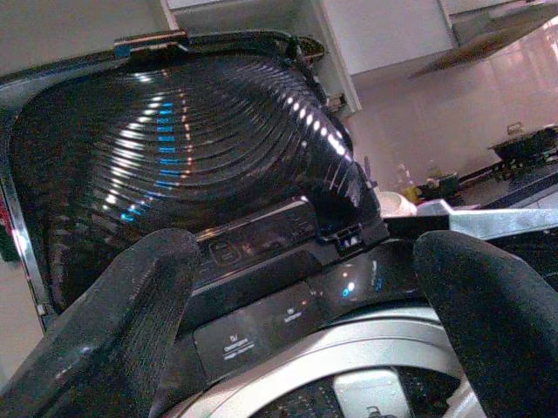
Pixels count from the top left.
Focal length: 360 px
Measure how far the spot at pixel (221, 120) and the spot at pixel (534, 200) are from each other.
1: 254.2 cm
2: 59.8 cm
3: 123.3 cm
3

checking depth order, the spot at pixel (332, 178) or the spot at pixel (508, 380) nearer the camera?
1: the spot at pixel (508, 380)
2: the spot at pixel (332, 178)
1

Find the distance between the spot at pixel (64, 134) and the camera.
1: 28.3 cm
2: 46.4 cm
2

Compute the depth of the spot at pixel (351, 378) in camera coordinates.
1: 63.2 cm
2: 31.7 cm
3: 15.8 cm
1

